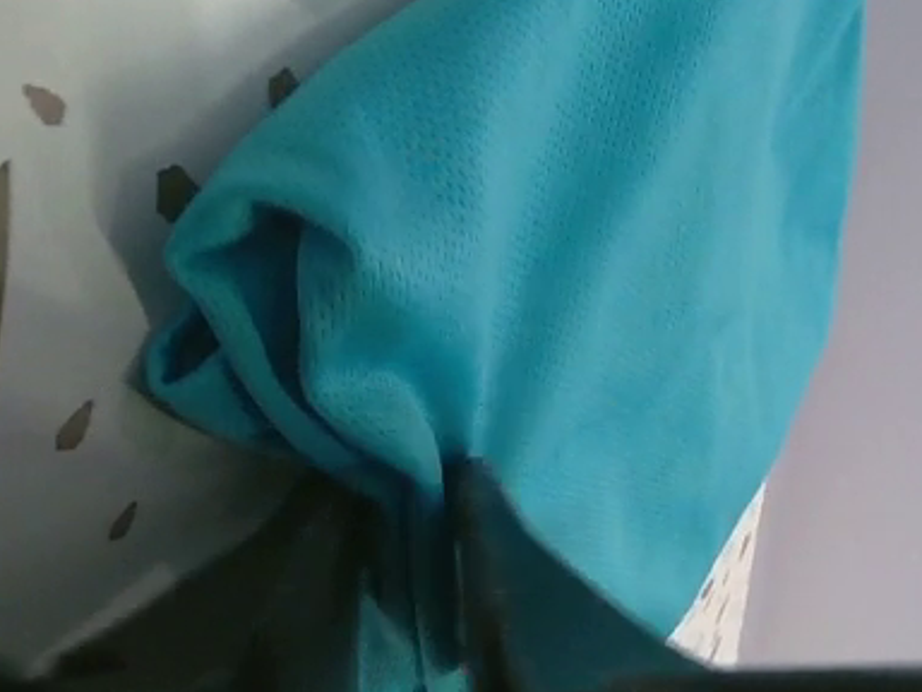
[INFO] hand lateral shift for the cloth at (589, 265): 3.0 cm right
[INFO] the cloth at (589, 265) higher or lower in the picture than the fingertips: higher
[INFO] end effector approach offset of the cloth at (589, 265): 2.8 cm
